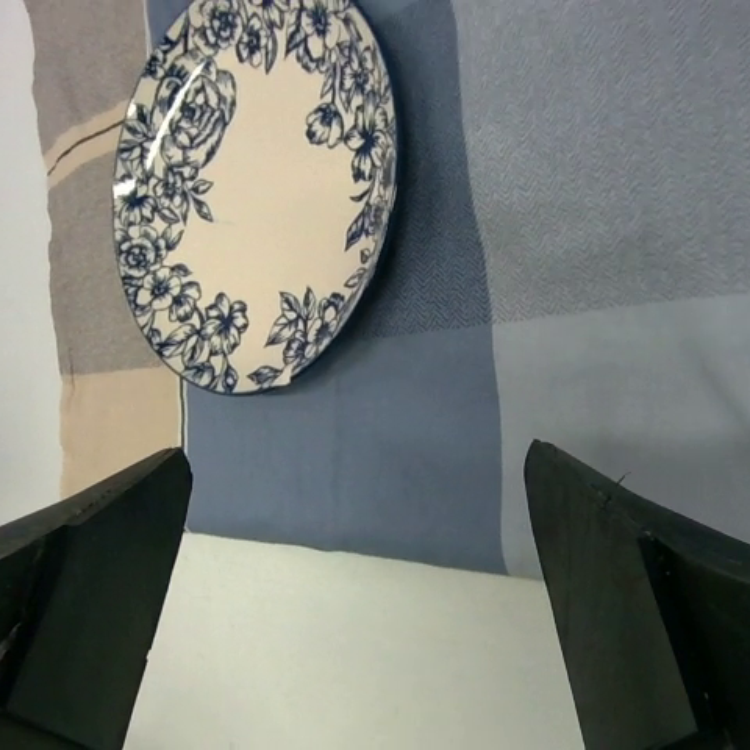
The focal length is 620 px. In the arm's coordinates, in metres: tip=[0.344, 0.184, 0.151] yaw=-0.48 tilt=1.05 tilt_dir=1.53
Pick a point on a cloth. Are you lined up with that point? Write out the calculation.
Cloth: pixel (627, 280)
Going straight down, the gripper lands at: (546, 433)
Gap right in the picture ~ 0.034 m
Gap up in the picture ~ 0.057 m
Picture right, in the arm's axes = (cos(yaw), sin(yaw)) = (cos(-0.48), sin(-0.48)) = (0.887, -0.462)
Picture up, in the arm's axes = (-sin(yaw), cos(yaw)) = (0.462, 0.887)
Move = gap right * picture right + gap up * picture up = 0.034 * (0.887, -0.462) + 0.057 * (0.462, 0.887) = (0.056, 0.035) m
New position = tip + move = (0.344, 0.184) + (0.056, 0.035) = (0.400, 0.219) m
Length of the move = sqrt(0.056**2 + 0.035**2) = 0.066 m
Lined up (within 0.02 m)? 0.066 >= 0.02, so no
